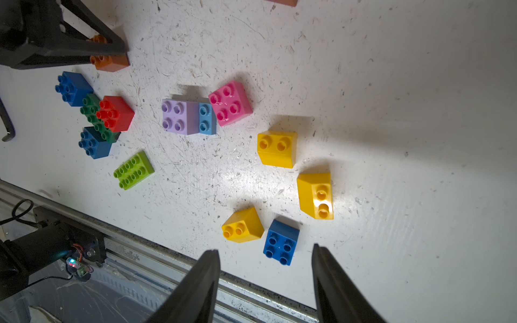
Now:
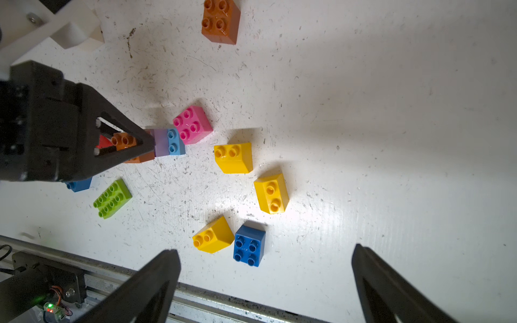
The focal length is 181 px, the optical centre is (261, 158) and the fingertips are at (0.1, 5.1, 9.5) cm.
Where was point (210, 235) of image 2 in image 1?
[242, 228]
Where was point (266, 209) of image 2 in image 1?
[310, 212]
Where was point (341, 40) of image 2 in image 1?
[443, 16]
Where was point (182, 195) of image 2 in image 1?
[210, 178]
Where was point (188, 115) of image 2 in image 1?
[228, 92]
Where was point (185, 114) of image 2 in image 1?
[224, 91]
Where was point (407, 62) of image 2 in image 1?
out of view
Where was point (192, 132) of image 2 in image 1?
[231, 113]
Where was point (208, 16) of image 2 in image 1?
out of view
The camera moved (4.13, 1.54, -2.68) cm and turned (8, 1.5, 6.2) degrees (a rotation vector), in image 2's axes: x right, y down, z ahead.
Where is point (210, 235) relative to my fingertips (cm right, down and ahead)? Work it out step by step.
Same point in image 1: (242, 228)
Lens distortion: small
With the camera's turn undone = (242, 228) rotated by (-8, -1.5, -6.2) degrees = (245, 261)
Disparity in x = 245 - 210 = 35 px
Pixels from centre = 245 - 261 = -16 px
Depth = (focal length * move right - pixels from centre * move ahead) / disparity = (181 * 4.13 - (-16) * (-2.68)) / 35 = (747.53 - 42.88) / 35 = 704.65 / 35 = 20.1 cm
Right of the camera ≈ -5.7 cm
Down from the camera ≈ 8.0 cm
From the fingertips = (right, down, depth) - fingertips = (-5.7, 8.0, 20.1) - (0.1, 5.1, 9.5) = (-5.8, 2.9, 10.6) cm
Would closing now pinch that exact spot? no
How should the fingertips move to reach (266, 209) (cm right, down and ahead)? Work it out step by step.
Same point in image 1: (310, 212)
Lens distortion: small
With the camera's turn undone = (310, 212) rotated by (-8, -1.5, -6.2) degrees = (315, 235)
Disparity in x = 315 - 266 = 49 px
Pixels from centre = 315 - 261 = 54 px
Depth = (focal length * move right - pixels from centre * move ahead) / disparity = (181 * 4.13 - 54 * (-2.68)) / 49 = (747.53 - (-144.72)) / 49 = 892.25 / 49 = 18.2 cm
Right of the camera ≈ 0.5 cm
Down from the camera ≈ 4.8 cm
From the fingertips = (right, down, depth) - fingertips = (0.5, 4.8, 18.2) - (0.1, 5.1, 9.5) = (0.4, -0.3, 8.7) cm
Would closing now pinch that exact spot? no
